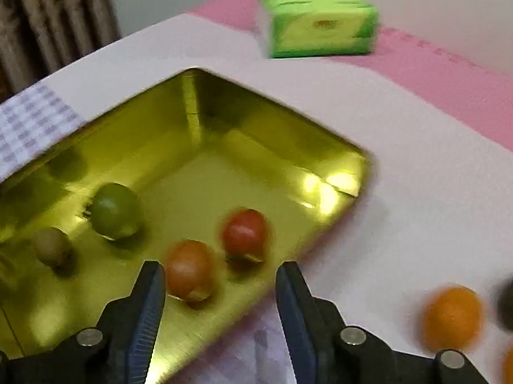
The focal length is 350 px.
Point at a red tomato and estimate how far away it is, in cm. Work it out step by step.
Location: (246, 231)
Edges: (239, 259), (250, 209)
Size in the image = √((250 − 239)² + (259 − 209)²) = 51 px
Physical size ≈ 2.9 cm
Distance = focal length × physical size ÷ size in the image = 350 × 2.9 ÷ 51 = 19.9 cm
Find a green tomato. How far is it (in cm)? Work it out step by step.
Location: (116, 209)
Edges: (93, 195), (138, 231)
Size in the image = √((138 − 93)² + (231 − 195)²) = 58 px
Physical size ≈ 3.7 cm
Distance = focal length × physical size ÷ size in the image = 350 × 3.7 ÷ 58 = 22.3 cm
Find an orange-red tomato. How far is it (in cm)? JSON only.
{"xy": [191, 269], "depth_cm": 17.4}
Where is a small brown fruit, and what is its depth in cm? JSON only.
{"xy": [52, 245], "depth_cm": 20.0}
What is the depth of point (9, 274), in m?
0.210
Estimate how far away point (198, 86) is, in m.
0.283
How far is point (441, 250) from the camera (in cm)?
19.3
